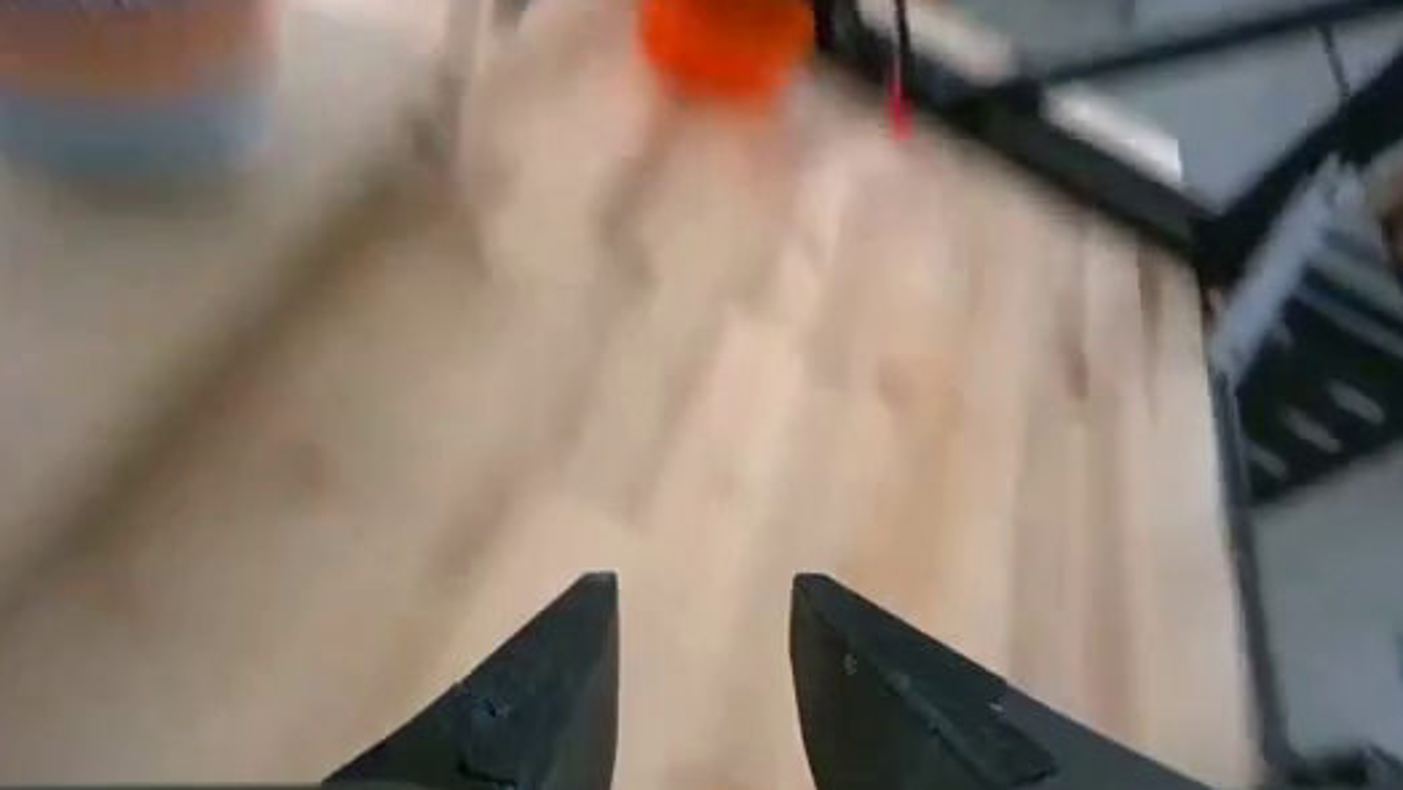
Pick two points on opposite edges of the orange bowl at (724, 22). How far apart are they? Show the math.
Actual span ≈ 11.9 cm
Edge pixels: (641, 36), (812, 36)
Apparent span = 812 − 641 = 171 px
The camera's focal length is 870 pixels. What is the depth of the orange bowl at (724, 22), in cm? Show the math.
Depth = focal length × actual span ÷ apparent span = 870 × 11.9 ÷ 171 = 60.5 cm
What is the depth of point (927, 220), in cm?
58.8
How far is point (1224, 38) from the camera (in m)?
0.552
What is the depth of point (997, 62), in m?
0.727
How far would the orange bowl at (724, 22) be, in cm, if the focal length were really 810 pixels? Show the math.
Depth = focal length × actual span ÷ apparent span = 810 × 11.9 ÷ 171 = 56.4 cm
